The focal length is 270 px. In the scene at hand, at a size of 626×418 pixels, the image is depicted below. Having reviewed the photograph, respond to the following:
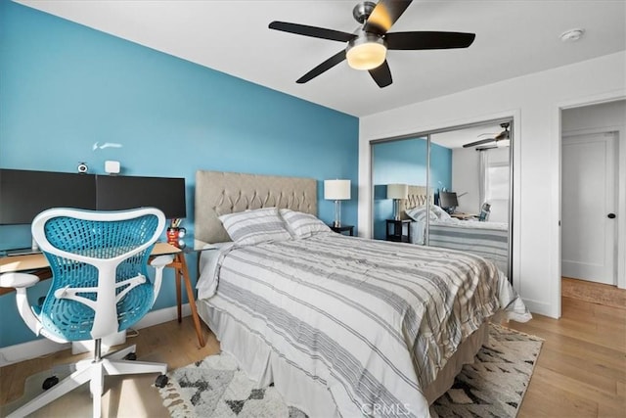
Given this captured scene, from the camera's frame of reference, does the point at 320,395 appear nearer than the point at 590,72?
Yes

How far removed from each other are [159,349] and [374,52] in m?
2.71

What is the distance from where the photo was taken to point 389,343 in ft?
3.65

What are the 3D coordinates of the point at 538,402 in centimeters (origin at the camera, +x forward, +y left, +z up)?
(159, -134, -115)

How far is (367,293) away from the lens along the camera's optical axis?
1.29 metres

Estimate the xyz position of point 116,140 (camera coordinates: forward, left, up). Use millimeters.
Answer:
(2340, 1710, 597)

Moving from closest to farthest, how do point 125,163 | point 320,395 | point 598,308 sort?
1. point 320,395
2. point 125,163
3. point 598,308

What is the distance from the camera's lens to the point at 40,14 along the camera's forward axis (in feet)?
6.64

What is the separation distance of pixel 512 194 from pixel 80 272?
3.89m

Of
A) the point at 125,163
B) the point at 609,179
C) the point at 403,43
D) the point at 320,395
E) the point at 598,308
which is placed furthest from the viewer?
the point at 609,179

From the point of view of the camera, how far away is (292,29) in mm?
1743

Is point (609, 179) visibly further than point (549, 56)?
Yes

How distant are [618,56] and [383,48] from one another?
2.47 m

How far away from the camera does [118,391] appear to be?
1.65 meters

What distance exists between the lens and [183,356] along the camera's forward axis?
2.03 m

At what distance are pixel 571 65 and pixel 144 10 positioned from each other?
3939 mm

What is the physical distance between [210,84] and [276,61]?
763 millimetres

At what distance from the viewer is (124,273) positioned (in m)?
1.51

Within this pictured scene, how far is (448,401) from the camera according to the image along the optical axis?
1.58 m

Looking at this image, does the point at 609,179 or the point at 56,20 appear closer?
the point at 56,20

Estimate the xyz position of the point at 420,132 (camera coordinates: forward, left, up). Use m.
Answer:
(3.84, -1.53, 1.09)

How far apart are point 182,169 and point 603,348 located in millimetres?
3987

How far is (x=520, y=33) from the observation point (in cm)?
225
